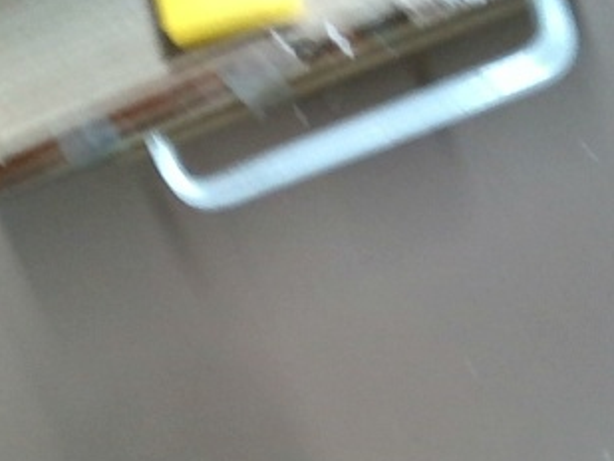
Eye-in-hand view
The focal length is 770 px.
What's the distance from my viewpoint to the spot at pixel (179, 299) in millimeters?
462

Give the depth of the spot at pixel (585, 412) relative to the camera. Report lengths in millimeters.
459

I'd like the distance from the camera to the spot at pixel (471, 249). Report lengths in millimeters.
453

What distance is the spot at pixel (62, 408) from the camera at in millimeters?
472

Guess how far the spot at pixel (308, 386) is from the lens. Report lengths in millimeters.
464

Does the spot at pixel (328, 225) fall at a range of less than 340 millimetres from the camera? True or false?
false

How far is the spot at pixel (62, 408) to the spot at pixel (275, 243) in millimeters?
167

